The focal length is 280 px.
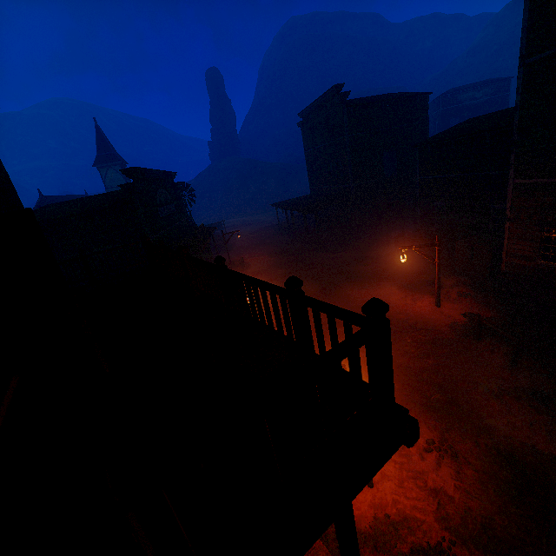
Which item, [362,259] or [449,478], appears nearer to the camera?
[449,478]

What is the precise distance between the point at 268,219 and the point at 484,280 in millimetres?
40990

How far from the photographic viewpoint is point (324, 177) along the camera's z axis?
29234 millimetres

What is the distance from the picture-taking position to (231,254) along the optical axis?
101ft

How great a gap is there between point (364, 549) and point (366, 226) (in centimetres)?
2391

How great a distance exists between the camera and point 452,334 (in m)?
10.9

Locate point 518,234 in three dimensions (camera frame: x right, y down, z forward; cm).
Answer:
(991, -177, 1147)

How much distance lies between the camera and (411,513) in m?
5.77

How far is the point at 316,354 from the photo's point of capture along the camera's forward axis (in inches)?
120

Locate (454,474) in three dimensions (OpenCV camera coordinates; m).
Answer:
(4.00, 4.46, 6.30)

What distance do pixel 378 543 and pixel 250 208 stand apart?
6543 centimetres

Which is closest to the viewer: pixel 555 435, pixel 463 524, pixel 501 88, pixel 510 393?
pixel 463 524

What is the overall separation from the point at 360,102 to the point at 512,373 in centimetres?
2226

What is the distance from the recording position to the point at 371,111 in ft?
75.9

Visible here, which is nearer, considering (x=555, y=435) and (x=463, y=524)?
(x=463, y=524)

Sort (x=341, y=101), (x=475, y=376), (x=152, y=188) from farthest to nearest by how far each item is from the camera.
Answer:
1. (x=341, y=101)
2. (x=152, y=188)
3. (x=475, y=376)

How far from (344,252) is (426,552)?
1997cm

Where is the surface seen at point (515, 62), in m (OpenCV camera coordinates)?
(54.01, -49.07, 63.19)

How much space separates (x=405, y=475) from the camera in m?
6.47

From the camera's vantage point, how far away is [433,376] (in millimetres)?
9078

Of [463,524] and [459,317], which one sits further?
[459,317]

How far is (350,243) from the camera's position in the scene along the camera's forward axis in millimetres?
25578

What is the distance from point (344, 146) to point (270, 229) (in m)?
18.5
